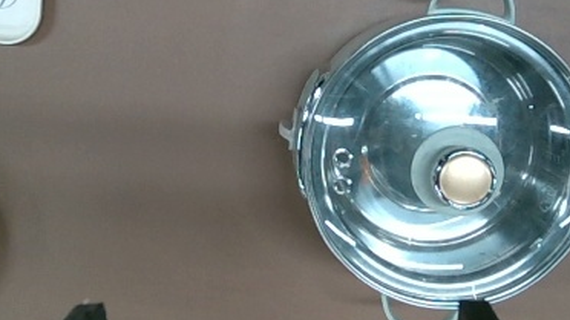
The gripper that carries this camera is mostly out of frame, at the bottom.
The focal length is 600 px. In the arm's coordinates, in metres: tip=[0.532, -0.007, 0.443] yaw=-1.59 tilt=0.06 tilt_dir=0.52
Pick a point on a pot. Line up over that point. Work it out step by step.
Pot: at (446, 138)
Spot straight below the gripper: (318, 143)
Gap right in the picture ≈ 0.097 m
Gap up in the picture ≈ 0.009 m
Picture right, in the arm's axes = (cos(yaw), sin(yaw)) = (cos(-1.59), sin(-1.59)) = (-0.019, -1.000)
Picture up, in the arm's axes = (-sin(yaw), cos(yaw)) = (1.000, -0.019)
Move = gap right · picture right + gap up · picture up = 0.097 · (-0.019, -1.000) + 0.009 · (1.000, -0.019) = (0.007, -0.097) m
Goal = tip + move = (0.532, -0.007) + (0.007, -0.097) = (0.539, -0.104) m
Distance to move = √(0.007² + (-0.097)²) = 0.097 m
Already lined up (within 0.02 m)? 0.097 ≥ 0.02, so no
